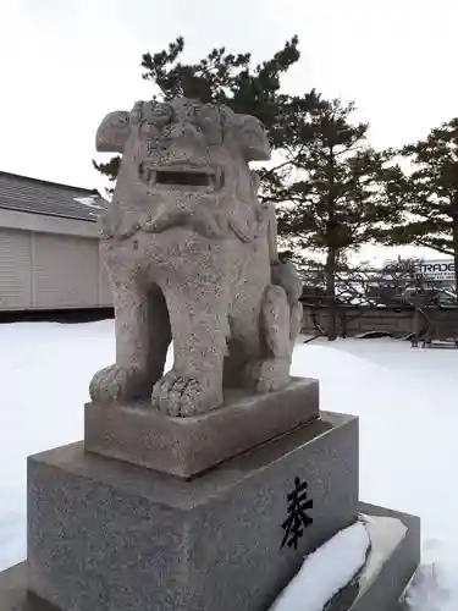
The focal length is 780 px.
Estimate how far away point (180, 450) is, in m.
2.024
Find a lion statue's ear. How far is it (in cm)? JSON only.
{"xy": [253, 138], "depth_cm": 223.4}
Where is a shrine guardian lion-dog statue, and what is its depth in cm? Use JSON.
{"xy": [192, 259], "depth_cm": 209.2}
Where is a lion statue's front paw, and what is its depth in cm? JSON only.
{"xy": [186, 395], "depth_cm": 207.3}
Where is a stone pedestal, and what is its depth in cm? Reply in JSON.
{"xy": [197, 431], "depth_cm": 204.0}
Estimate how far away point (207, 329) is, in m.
2.134
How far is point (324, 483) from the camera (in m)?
2.409
